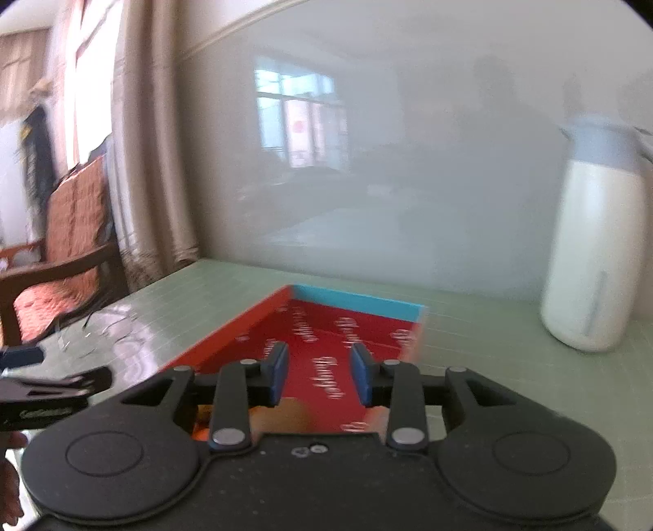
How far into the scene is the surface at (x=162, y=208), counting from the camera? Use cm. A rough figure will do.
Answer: Depth: 66 cm.
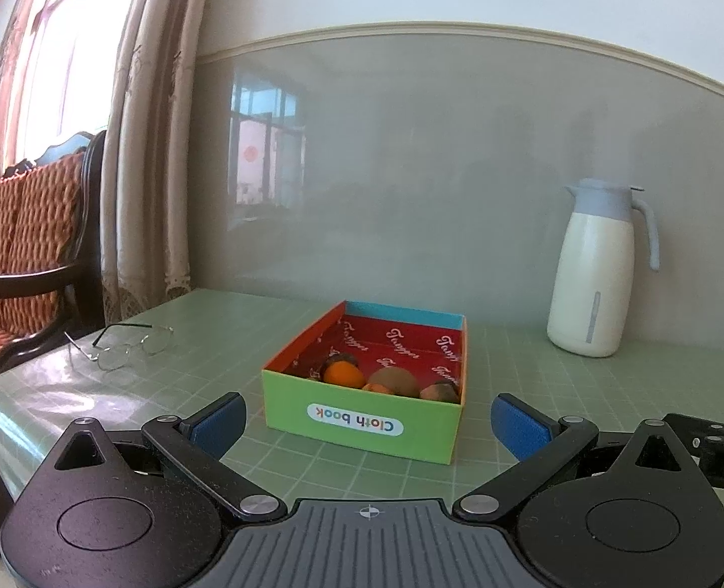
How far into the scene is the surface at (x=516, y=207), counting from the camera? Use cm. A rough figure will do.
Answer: Depth: 59 cm.
